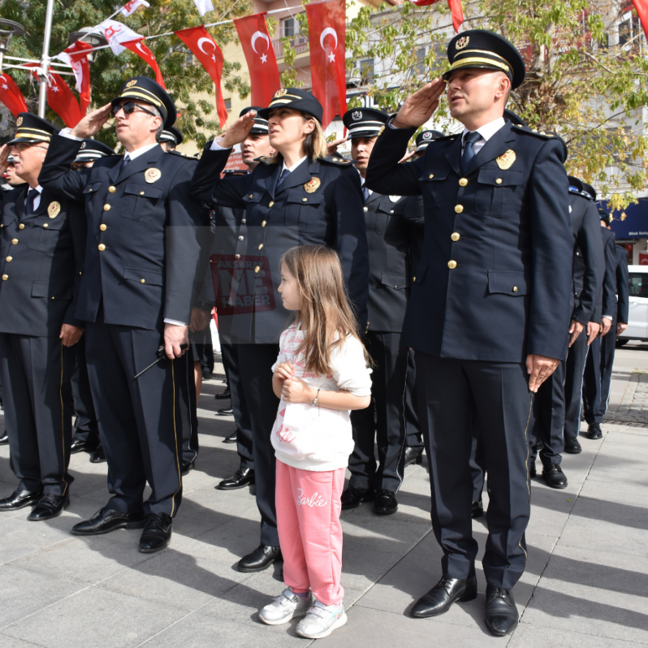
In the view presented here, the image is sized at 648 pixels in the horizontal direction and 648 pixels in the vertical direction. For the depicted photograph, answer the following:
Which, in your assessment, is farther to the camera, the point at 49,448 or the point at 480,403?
the point at 49,448

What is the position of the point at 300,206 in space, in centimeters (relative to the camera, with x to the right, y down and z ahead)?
(-11, -57, 322)

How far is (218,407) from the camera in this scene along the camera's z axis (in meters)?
7.27

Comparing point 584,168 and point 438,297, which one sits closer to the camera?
point 438,297

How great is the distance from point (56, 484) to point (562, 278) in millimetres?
3061

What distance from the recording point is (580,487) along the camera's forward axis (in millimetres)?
4410

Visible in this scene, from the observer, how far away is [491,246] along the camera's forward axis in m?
2.68

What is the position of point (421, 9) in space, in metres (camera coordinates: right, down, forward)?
(1.74, -5.63, 11.81)

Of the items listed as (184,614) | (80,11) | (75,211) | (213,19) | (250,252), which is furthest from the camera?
(213,19)

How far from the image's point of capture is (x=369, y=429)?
13.4 ft

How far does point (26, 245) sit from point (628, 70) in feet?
28.5

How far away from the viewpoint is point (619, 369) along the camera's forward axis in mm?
11359

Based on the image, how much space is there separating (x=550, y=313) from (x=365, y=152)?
218 cm

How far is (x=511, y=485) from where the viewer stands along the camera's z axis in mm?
2689

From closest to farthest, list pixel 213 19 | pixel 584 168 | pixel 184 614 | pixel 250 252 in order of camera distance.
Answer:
pixel 184 614 < pixel 250 252 < pixel 584 168 < pixel 213 19

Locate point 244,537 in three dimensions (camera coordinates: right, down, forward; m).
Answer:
(-0.42, 1.13, 3.50)

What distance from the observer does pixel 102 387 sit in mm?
3609

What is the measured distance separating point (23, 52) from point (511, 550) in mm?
14279

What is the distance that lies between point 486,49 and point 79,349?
13.1 ft

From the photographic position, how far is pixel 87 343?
363 centimetres

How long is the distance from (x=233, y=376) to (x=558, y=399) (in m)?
2.51

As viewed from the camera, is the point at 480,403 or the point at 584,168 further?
the point at 584,168

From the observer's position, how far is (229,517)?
381 cm
